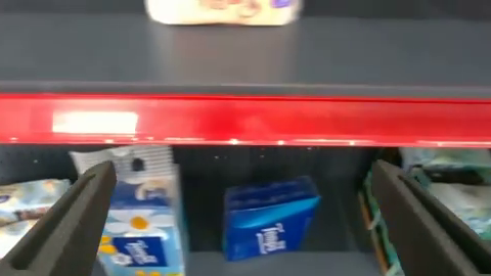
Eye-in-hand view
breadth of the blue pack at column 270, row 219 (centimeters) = 14.8
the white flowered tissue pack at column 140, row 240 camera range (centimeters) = 50.5
